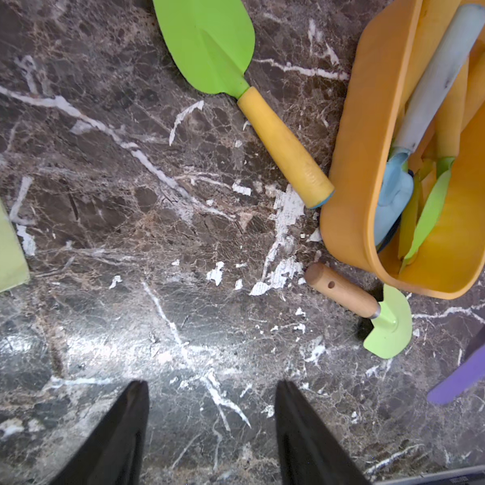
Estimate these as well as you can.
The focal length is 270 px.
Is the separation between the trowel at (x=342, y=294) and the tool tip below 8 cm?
No
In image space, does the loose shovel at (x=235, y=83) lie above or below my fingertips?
In the photo, the loose shovel at (x=235, y=83) is above the fingertips.
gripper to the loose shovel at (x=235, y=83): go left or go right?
I'm going with right.
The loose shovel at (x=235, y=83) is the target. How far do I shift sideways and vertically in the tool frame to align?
Shift 19 mm to the right and 95 mm up.
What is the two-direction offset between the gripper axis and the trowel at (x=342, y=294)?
The alignment correction needed for the trowel at (x=342, y=294) in the tool frame is 123 mm to the right and 67 mm down.
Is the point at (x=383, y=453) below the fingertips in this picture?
Yes.
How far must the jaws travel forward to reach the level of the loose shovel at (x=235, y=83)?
177 mm in the pointing direction.
